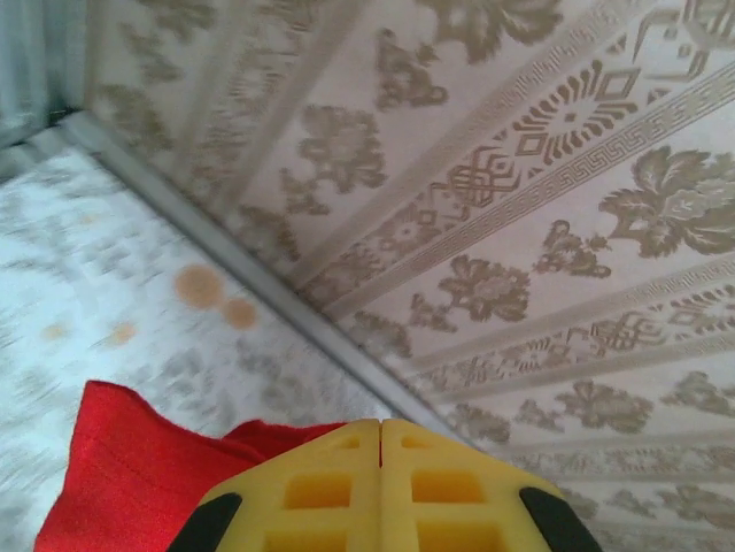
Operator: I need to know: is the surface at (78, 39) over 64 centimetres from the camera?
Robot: No
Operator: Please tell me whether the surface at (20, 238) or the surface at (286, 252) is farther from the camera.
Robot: surface at (286, 252)
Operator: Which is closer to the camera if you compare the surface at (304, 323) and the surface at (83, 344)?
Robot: surface at (83, 344)
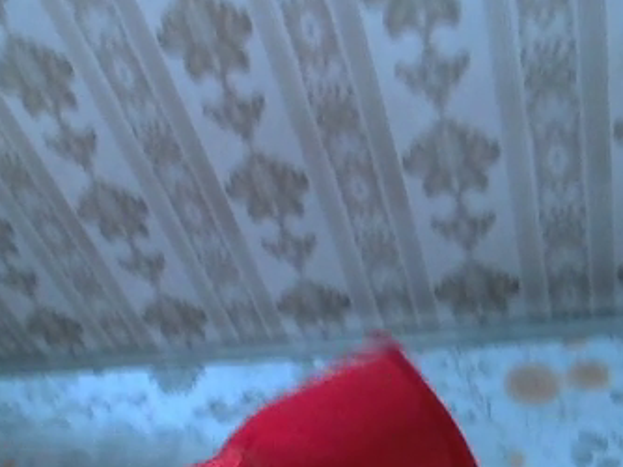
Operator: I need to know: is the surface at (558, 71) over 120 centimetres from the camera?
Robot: No
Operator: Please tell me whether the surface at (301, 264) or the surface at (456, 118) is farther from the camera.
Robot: surface at (301, 264)
